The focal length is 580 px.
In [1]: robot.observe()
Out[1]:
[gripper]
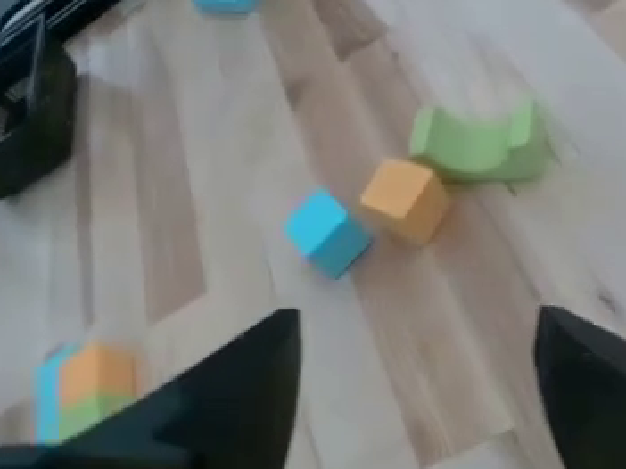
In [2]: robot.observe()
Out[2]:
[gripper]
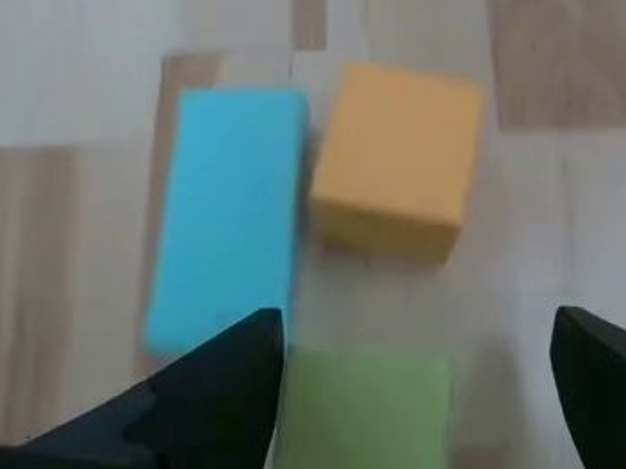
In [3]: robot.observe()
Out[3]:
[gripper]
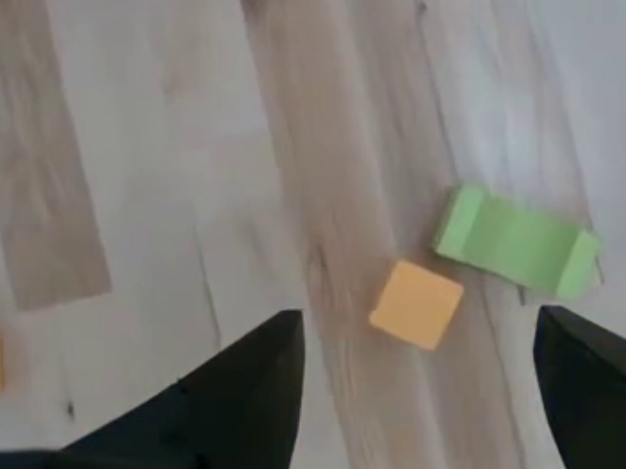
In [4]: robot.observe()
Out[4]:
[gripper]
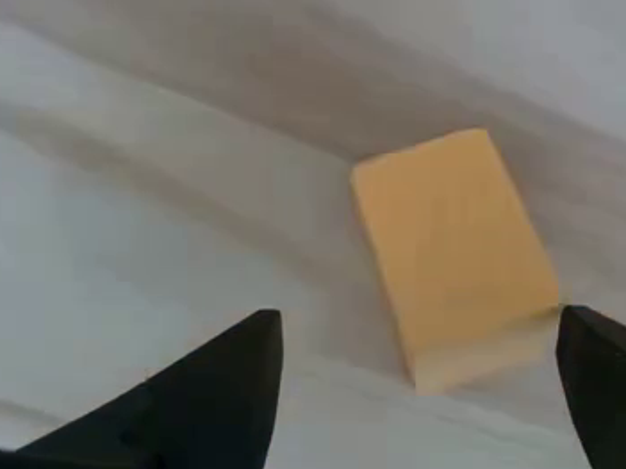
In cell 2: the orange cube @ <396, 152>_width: 3.0 cm
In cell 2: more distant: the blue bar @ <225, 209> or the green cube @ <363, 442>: the blue bar
